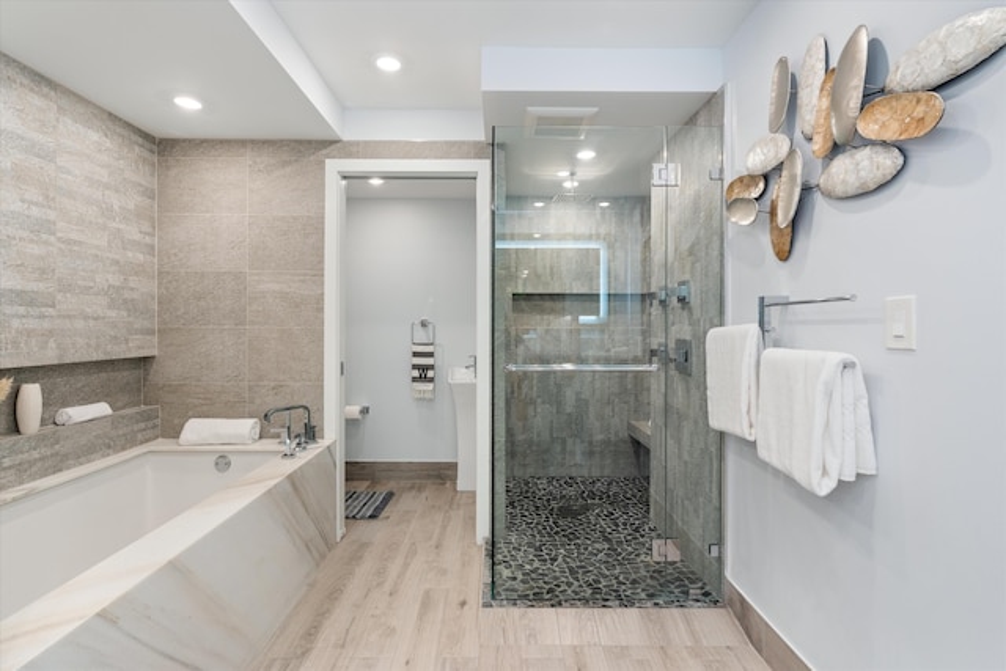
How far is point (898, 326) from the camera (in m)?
1.312
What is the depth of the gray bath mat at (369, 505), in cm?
364.3
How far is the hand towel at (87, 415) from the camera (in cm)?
254.9
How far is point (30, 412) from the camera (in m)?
2.250
